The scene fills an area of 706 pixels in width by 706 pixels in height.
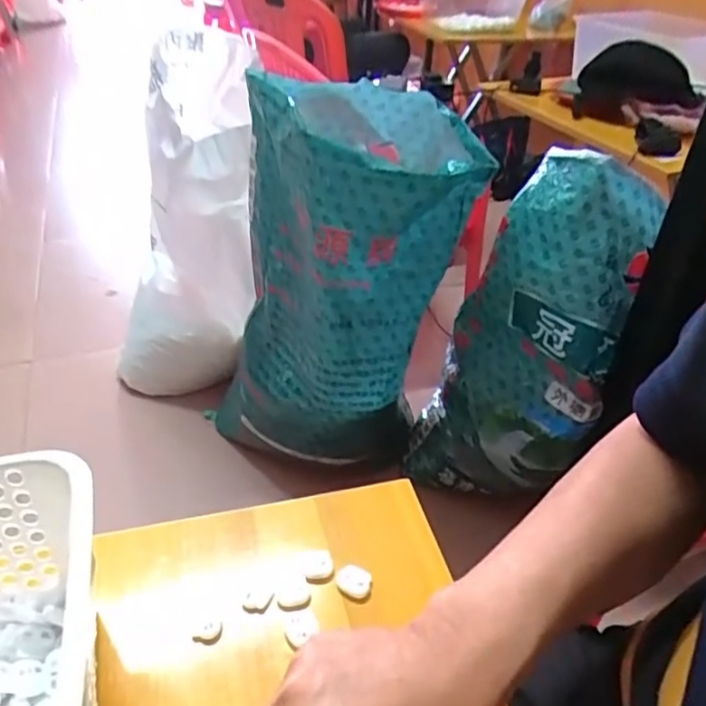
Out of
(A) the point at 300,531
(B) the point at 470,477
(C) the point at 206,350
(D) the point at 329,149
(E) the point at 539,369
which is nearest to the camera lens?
(A) the point at 300,531

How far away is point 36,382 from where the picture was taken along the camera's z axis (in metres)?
1.214

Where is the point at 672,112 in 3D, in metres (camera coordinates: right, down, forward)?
(0.588, -0.442, 1.133)

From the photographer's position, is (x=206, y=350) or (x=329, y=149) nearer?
(x=329, y=149)

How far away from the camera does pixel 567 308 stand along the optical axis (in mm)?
811

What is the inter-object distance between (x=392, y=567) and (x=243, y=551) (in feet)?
0.326

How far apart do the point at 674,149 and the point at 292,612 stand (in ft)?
3.518

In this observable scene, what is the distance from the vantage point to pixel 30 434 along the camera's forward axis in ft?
3.827

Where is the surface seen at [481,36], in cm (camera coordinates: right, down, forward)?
(45.1, -111.3, 216.8)

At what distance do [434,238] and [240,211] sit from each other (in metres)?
0.335

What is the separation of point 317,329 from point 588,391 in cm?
38.4

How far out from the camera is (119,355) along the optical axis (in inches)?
49.54

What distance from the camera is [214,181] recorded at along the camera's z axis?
3.071 feet

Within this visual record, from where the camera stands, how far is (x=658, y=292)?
78.4cm

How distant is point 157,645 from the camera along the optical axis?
1.183ft

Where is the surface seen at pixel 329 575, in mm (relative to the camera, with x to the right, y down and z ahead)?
(-15, 145, 403)

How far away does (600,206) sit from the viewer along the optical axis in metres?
0.783

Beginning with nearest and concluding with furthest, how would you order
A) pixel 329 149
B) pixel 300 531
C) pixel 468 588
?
pixel 468 588 < pixel 300 531 < pixel 329 149

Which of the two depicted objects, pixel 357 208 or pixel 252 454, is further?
pixel 252 454

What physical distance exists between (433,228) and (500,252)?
0.125 meters

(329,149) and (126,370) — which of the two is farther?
(126,370)

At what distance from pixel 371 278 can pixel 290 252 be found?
0.462 ft

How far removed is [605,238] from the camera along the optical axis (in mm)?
792
